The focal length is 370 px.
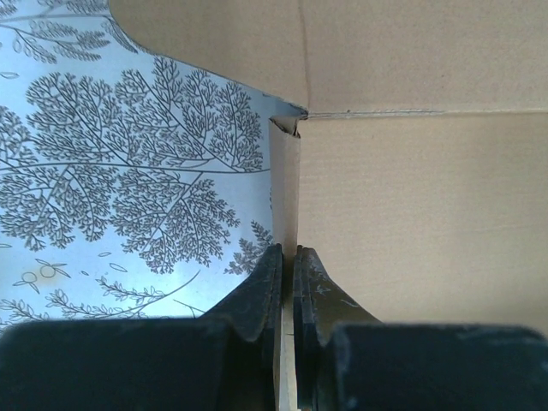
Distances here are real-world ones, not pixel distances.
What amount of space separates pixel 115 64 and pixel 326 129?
4.01 inches

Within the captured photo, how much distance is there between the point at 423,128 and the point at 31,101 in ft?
0.614

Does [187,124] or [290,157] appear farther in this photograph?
[187,124]

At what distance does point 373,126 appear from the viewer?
0.598 ft

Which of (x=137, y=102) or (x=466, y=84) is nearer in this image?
(x=466, y=84)

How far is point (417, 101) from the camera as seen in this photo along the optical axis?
12.9 cm

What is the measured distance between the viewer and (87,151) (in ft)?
0.592

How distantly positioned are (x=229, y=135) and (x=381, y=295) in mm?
127

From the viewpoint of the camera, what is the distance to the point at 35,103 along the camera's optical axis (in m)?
0.172

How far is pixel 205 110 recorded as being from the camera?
0.184m

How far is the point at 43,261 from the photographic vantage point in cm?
19.0

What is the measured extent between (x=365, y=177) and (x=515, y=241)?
4.49 inches

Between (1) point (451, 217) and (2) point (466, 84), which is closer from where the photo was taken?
(2) point (466, 84)

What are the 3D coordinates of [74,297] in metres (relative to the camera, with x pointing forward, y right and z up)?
(0.197, -0.103, -0.048)

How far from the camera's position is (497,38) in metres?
0.127

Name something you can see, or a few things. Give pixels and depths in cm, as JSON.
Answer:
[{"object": "thin upright wall", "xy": [285, 188], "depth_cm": 13.5}, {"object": "box floor", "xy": [465, 214], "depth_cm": 20.8}]

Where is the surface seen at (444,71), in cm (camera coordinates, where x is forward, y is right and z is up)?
(12.7, 6.1, 4.8)

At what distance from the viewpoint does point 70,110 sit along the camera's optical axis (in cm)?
17.5
